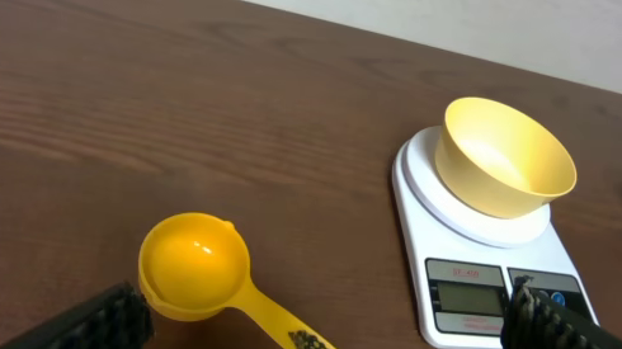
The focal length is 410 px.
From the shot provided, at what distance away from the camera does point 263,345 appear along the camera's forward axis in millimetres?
254

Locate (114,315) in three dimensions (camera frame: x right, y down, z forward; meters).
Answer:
(-0.040, 0.029, 0.087)

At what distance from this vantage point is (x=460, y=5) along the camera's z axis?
593 mm

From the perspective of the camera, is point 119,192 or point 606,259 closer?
point 119,192

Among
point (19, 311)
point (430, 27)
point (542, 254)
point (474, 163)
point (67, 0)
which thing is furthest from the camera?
point (430, 27)

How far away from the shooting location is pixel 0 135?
313 mm

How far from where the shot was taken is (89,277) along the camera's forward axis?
0.842ft

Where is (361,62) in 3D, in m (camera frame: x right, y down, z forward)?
(0.067, -0.147, 0.538)

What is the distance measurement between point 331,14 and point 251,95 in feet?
0.808

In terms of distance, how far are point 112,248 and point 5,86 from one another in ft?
0.621

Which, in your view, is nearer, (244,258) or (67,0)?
(244,258)

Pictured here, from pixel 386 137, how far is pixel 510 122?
123 millimetres

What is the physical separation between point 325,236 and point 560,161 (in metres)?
0.210

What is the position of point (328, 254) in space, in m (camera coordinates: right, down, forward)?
(0.013, 0.060, 0.312)

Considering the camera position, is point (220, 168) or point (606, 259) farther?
point (606, 259)

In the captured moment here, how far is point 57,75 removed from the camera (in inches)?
14.72

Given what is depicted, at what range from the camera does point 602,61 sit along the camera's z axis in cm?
66.6

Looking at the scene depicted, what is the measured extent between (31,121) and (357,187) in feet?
0.886

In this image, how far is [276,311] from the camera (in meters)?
0.250

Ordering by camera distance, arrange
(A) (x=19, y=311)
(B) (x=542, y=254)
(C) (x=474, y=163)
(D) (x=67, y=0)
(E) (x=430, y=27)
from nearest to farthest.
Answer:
(A) (x=19, y=311) < (C) (x=474, y=163) < (B) (x=542, y=254) < (D) (x=67, y=0) < (E) (x=430, y=27)

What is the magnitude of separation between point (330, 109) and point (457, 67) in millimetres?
273

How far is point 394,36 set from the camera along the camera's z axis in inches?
24.52

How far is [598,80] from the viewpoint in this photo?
2.271 ft
